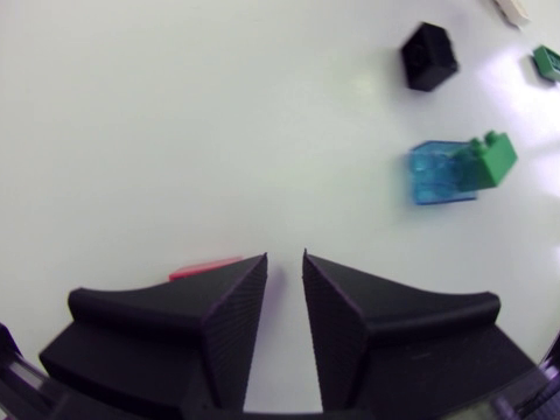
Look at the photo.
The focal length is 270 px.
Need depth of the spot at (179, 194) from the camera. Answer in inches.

Approx. 5.0 inches

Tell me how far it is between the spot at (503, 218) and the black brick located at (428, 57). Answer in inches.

Approx. 4.8 inches

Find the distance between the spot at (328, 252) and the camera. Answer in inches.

Approx. 5.1 inches

